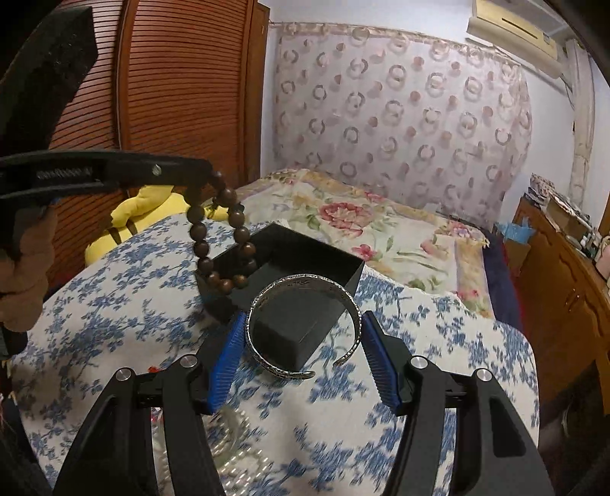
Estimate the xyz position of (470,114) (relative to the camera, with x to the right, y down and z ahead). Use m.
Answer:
(1.287, -1.108, 1.221)

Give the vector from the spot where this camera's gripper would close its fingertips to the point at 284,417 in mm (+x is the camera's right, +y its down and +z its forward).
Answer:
(-17, 96, 32)

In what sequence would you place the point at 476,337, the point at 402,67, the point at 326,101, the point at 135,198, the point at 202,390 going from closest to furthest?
the point at 202,390, the point at 476,337, the point at 135,198, the point at 402,67, the point at 326,101

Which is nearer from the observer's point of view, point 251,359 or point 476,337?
point 251,359

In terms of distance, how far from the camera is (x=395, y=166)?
1.762 metres

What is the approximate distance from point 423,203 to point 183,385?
6.943 feet

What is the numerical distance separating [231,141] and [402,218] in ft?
3.256

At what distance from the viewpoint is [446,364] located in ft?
0.657

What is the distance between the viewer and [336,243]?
87.8cm

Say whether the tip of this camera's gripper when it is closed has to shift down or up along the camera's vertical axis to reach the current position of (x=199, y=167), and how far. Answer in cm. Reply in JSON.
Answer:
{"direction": "up", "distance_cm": 9.1}

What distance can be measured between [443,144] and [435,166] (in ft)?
0.688

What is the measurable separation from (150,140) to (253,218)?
54.9 centimetres

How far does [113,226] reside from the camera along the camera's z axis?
0.471m

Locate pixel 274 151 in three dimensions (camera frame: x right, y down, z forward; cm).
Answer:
(-29.4, -104.9, 216.3)

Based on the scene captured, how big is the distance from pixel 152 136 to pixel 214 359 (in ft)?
3.174

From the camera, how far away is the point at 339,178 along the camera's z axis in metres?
2.042

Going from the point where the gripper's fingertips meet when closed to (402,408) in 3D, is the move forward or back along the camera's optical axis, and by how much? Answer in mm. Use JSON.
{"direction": "back", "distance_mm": 70}

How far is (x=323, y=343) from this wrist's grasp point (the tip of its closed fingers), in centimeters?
10.9

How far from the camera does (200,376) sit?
69 mm

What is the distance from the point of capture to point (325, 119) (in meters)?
1.794

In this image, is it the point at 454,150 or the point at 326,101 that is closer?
the point at 454,150

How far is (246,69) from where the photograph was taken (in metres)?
0.930

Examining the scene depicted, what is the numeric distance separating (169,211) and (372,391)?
2.197 feet

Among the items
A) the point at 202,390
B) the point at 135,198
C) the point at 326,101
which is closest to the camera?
the point at 202,390

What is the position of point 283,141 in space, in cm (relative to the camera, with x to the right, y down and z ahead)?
(-20.4, -111.4, 207.2)

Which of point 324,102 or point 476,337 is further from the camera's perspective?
point 324,102

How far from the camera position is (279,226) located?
0.288 m
